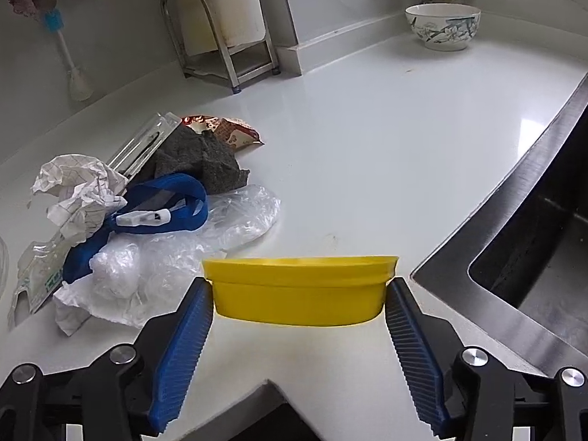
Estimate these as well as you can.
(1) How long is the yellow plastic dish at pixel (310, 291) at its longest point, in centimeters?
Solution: I'd put the yellow plastic dish at pixel (310, 291) at 5.5 centimeters.
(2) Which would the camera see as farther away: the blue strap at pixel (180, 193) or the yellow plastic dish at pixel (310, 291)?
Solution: The blue strap, I'd say.
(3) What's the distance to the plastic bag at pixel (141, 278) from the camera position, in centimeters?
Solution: Roughly 19.7 centimeters from the viewpoint.
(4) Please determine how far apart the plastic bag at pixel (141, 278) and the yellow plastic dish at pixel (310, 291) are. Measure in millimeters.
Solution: 136 millimeters
